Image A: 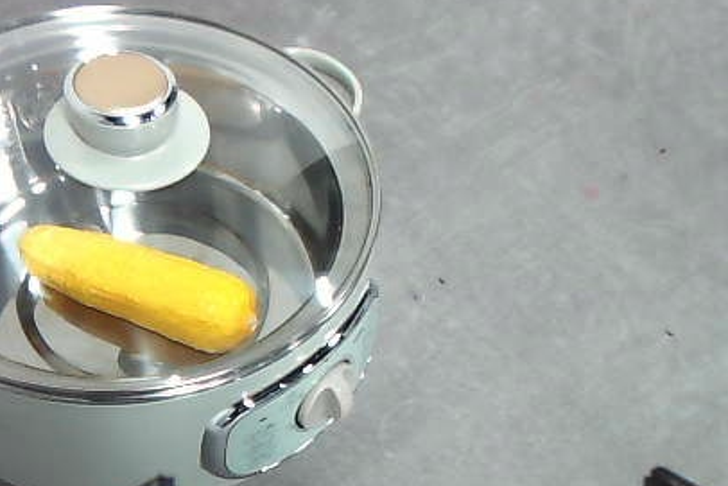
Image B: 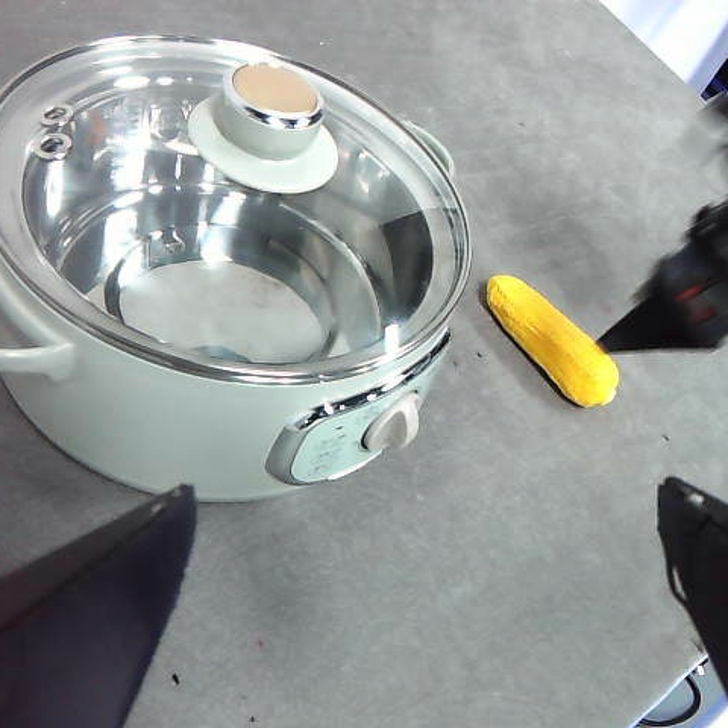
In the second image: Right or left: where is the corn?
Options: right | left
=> right
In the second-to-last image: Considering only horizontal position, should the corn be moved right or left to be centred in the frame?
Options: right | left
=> right
